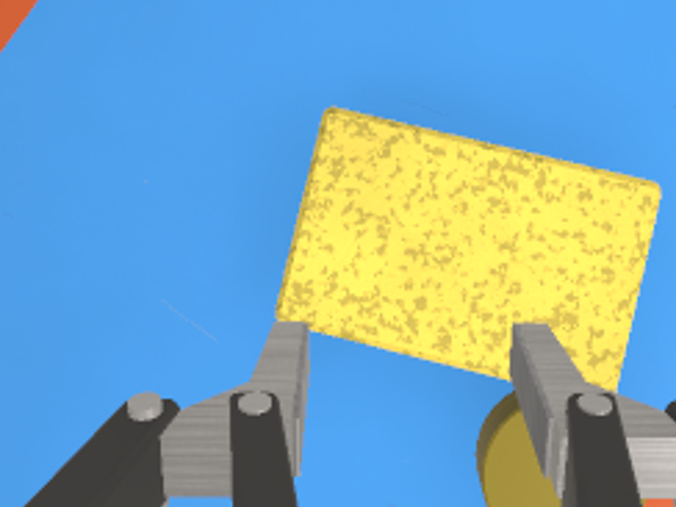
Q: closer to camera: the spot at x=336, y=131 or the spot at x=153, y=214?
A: the spot at x=336, y=131
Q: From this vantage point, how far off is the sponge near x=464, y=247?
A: 23.8 centimetres
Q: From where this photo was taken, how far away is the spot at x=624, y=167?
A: 26.9 centimetres
